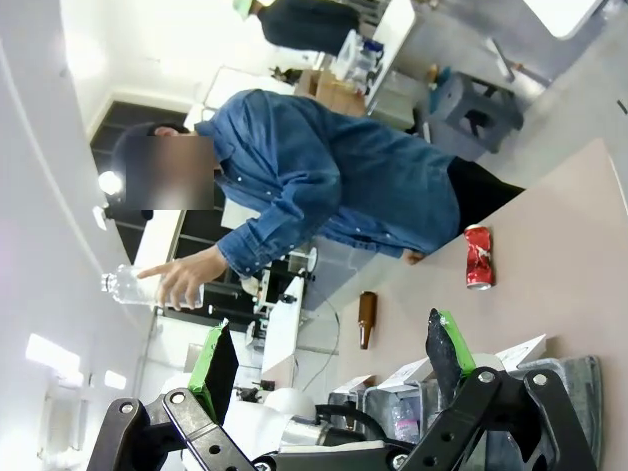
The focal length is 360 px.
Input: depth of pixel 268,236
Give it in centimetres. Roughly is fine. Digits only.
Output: 75
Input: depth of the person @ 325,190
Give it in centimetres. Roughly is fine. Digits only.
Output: 77
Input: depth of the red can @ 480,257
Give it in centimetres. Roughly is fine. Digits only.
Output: 67
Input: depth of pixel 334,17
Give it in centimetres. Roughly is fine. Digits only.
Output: 223
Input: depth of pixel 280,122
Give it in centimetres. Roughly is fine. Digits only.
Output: 80
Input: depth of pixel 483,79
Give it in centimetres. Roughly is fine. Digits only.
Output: 209
